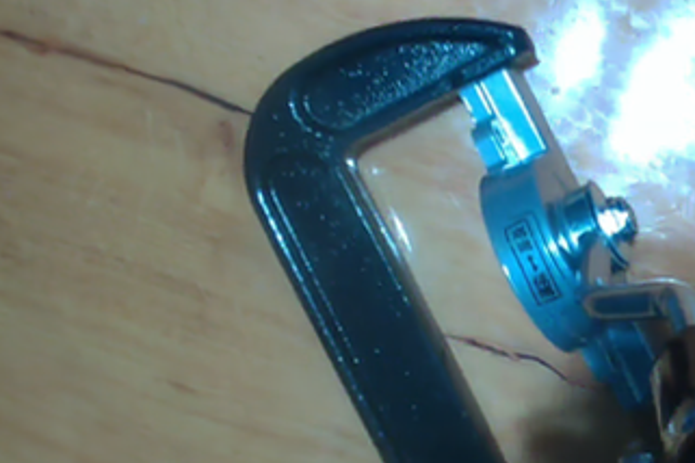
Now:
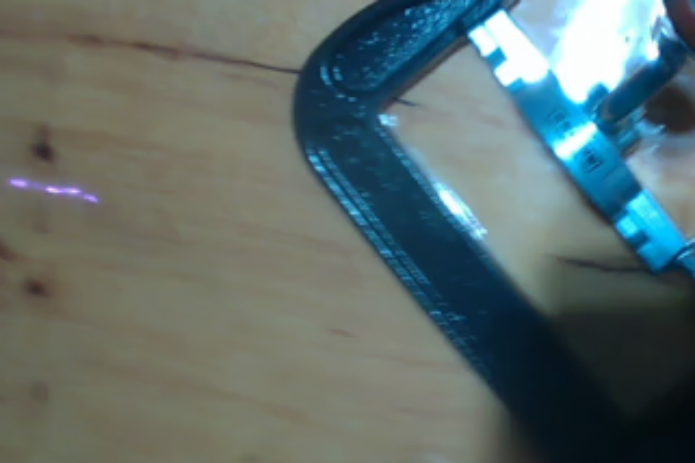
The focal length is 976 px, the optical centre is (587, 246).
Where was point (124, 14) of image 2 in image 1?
out of view
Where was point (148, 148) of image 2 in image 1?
out of view
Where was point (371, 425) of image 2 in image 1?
out of view
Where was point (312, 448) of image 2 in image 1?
out of view
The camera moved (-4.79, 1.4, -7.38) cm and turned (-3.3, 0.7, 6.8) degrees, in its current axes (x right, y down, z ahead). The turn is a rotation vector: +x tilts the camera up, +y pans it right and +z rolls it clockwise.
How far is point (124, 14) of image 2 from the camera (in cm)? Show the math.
Match in image 1: out of view, so can't triangulate
Depth by eye ≈ 50.4 cm
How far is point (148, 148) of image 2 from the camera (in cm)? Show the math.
Match in image 1: out of view, so can't triangulate
Depth by eye ≈ 51.0 cm
